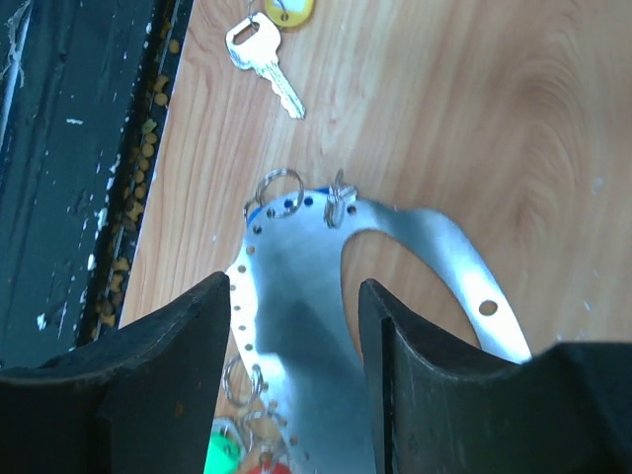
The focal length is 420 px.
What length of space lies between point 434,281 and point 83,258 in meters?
0.174

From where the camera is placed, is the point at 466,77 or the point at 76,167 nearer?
the point at 466,77

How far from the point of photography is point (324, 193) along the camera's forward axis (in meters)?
0.196

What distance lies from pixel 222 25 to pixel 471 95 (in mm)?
120

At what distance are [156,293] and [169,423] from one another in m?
0.134

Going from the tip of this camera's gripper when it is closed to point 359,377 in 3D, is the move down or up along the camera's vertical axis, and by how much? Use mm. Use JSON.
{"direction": "down", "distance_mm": 49}

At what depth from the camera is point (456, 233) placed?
19.1cm

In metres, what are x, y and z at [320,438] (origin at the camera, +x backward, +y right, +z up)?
(-0.202, 0.002, -0.097)

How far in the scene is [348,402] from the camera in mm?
200

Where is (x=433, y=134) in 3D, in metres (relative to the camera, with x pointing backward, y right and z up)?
(-0.190, 0.053, 0.046)

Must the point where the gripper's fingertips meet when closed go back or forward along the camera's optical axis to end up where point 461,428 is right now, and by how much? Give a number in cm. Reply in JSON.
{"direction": "back", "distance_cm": 9.7}

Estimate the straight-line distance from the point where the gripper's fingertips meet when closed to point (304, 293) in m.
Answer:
0.052

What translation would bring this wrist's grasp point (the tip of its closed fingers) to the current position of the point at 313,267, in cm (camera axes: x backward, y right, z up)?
(-5.0, 0.7, 0.3)

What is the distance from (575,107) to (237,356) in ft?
0.624

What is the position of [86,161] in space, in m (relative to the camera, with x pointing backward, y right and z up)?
(-0.211, -0.116, 0.038)

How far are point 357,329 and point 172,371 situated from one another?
0.123m

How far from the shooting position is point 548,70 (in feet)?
0.602

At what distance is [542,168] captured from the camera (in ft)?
0.609

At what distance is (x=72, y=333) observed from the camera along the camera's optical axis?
21.6 centimetres

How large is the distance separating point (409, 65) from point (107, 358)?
0.171 metres

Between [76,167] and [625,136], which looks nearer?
[625,136]

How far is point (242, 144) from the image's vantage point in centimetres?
20.1

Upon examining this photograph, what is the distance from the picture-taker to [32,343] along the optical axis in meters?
0.219

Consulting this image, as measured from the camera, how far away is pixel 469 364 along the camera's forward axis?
7.3 cm
